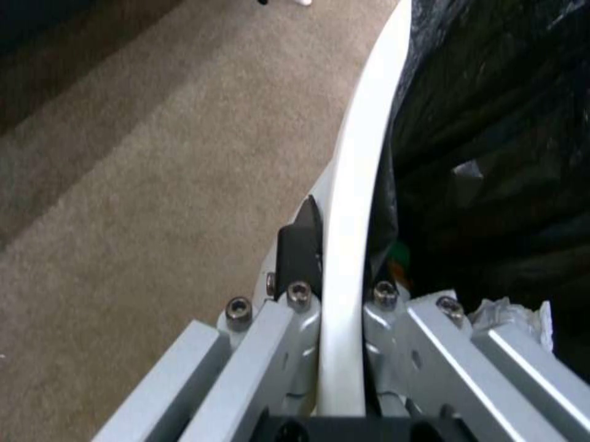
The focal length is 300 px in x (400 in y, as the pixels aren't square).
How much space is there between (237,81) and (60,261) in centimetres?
37.0

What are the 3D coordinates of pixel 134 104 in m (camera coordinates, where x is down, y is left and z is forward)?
(-0.146, 0.267, 0.511)

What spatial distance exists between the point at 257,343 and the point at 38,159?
1.710 feet

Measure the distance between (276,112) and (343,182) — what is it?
1.722ft

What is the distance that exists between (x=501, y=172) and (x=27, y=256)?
0.52 m

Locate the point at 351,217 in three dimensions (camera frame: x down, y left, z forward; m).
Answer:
(0.000, -0.016, 0.082)

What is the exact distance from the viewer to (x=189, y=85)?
1.823ft

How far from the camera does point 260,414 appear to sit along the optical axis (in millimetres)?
62

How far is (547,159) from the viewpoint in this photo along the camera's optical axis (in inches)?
7.17

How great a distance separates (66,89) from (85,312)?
291 mm

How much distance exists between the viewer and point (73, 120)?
1.551 ft

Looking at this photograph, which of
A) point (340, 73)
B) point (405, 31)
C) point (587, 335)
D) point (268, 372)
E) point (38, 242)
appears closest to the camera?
point (268, 372)

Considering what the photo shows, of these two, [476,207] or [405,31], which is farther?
[476,207]

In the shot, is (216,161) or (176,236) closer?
(176,236)

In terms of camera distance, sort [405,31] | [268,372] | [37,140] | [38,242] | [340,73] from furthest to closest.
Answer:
[340,73]
[37,140]
[38,242]
[405,31]
[268,372]

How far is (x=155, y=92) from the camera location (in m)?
0.53

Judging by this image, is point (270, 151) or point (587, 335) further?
point (270, 151)

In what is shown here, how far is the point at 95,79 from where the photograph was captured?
0.51 meters

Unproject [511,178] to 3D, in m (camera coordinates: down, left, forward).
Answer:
(-0.019, -0.142, 0.194)

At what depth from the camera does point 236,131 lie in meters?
0.54

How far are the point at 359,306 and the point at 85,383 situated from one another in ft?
1.29

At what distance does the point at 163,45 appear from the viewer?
0.57 m

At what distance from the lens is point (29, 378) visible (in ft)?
1.11
